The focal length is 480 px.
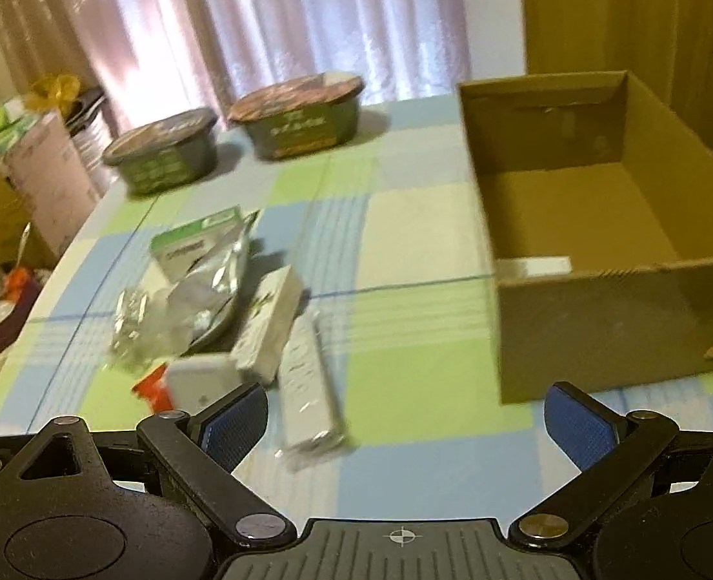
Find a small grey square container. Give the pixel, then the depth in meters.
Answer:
[203, 381], 0.375 meters

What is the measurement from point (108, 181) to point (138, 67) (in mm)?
440

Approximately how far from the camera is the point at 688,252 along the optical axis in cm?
39.1

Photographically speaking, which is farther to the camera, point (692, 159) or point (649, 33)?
point (649, 33)

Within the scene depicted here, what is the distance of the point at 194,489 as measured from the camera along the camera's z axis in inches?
2.67

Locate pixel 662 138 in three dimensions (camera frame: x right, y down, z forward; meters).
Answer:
(0.314, -0.156, 0.408)

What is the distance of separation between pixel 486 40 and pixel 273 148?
705mm

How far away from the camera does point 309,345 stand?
42.9 cm

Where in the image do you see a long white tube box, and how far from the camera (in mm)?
(310, 386), 391 mm

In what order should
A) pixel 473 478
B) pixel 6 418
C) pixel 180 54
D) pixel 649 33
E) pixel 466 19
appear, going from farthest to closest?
1. pixel 180 54
2. pixel 466 19
3. pixel 649 33
4. pixel 6 418
5. pixel 473 478

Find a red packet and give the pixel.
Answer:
(152, 385)

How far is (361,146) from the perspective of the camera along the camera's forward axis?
2.325 ft

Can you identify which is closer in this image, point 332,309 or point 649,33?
point 332,309

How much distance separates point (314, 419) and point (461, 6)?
149.8 centimetres

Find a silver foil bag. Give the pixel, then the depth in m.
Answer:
(208,287), 0.455 m

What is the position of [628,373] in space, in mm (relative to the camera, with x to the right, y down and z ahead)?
(205, 66, 321)

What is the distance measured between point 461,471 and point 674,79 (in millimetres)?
843

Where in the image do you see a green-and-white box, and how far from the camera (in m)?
(194, 241), 0.538 m

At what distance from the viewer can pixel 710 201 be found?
32.8 cm

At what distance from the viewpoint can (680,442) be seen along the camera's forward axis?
7.3cm

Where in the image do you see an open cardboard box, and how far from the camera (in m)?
(608,238), 0.461 m

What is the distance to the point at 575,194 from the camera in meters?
0.522

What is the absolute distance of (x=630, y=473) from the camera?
0.066 metres
